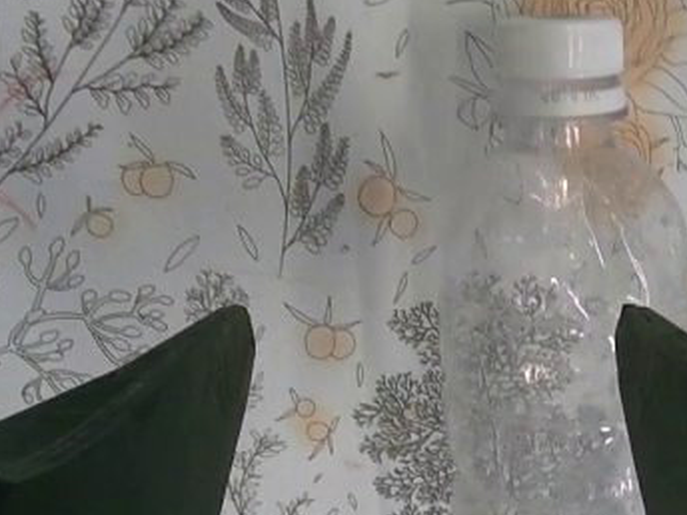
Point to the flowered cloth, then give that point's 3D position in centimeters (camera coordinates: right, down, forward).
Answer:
(40, 32), at (-7.6, -5.7, 20.5)

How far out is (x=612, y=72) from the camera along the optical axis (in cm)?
16.6

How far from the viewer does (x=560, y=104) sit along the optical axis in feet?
0.55

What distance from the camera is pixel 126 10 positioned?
0.667ft

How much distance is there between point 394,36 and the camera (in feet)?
0.67

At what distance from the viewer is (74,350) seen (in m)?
0.24

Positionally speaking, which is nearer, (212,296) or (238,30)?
(238,30)

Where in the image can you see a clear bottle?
[568, 394]

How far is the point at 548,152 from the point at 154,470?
0.15m

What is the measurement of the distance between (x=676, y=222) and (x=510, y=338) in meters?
0.06

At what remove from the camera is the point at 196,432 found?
0.12 m

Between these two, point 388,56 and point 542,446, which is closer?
point 388,56

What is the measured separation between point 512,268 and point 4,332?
5.73 inches

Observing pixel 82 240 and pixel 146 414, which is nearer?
pixel 146 414

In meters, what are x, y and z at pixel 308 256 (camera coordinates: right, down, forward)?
(-0.009, 0.000, 0.226)

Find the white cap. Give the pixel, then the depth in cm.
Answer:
[556,64], 16.4 cm

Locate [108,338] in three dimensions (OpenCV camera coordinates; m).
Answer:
(-0.066, 0.023, 0.235)

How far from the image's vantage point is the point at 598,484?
24.7 cm

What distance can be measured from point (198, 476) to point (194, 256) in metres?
0.11

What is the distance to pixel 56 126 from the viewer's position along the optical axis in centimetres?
21.4
